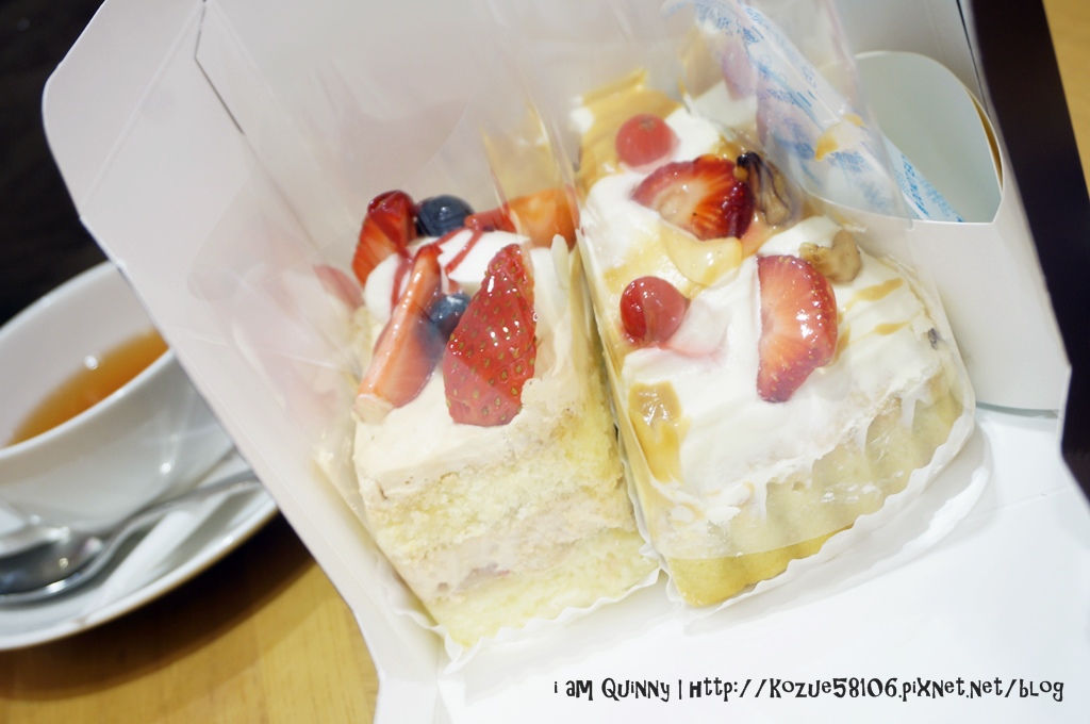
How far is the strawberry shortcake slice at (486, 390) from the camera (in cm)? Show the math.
Edges: (396, 189), (501, 634)
Physical size ≈ 9.7 cm
Apparent size = √((501 − 396)² + (634 − 189)²) = 457 px
Focal length ≈ 1270 px
Distance from the camera = focal length × physical size / apparent size = 1270 × 9.7 / 457 = 27.0 cm
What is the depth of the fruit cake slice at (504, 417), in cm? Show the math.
Edges: (383, 192), (493, 638)
Physical size ≈ 9.7 cm
Apparent size = √((493 − 383)² + (638 − 192)²) = 459 px
Distance from the camera = focal length × physical size / apparent size = 1270 × 9.7 / 459 = 26.8 cm
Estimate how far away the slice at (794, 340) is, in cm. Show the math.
Edges: (629, 77), (842, 532)
Physical size ≈ 11.1 cm
Apparent size = √((842 − 629)² + (532 − 77)²) = 502 px
Distance from the camera = focal length × physical size / apparent size = 1270 × 11.1 / 502 = 28.1 cm
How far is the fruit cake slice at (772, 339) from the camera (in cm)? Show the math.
Edges: (638, 73), (755, 590)
Physical size ≈ 11.7 cm
Apparent size = √((755 − 638)² + (590 − 73)²) = 530 px
Distance from the camera = focal length × physical size / apparent size = 1270 × 11.7 / 530 = 28.0 cm
